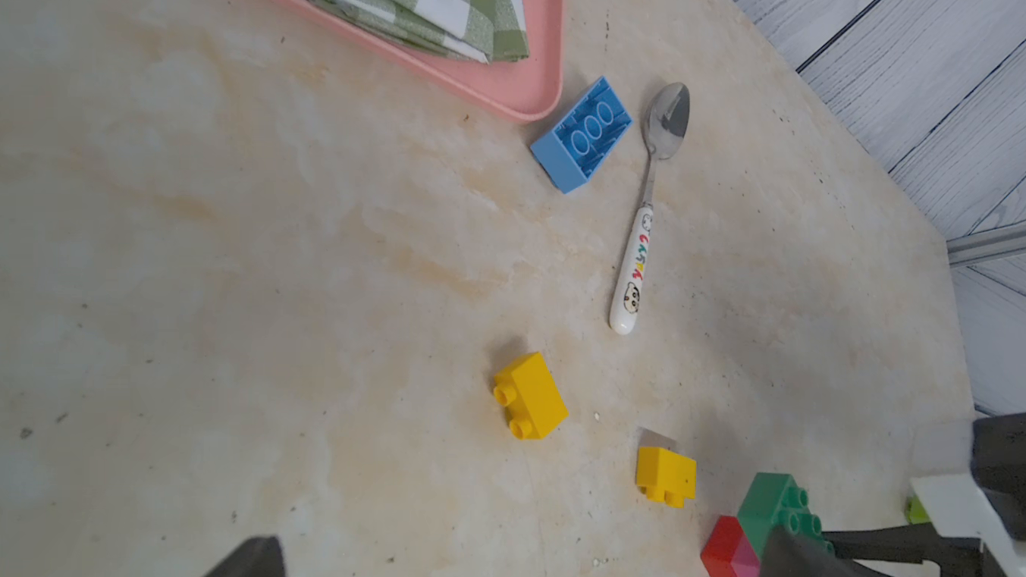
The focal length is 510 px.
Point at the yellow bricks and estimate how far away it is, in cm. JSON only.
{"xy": [529, 396], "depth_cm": 22.8}
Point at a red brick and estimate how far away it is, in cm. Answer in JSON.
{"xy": [724, 557], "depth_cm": 28.5}
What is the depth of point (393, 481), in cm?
19.8
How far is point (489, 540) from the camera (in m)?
0.217
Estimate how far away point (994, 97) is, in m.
0.576
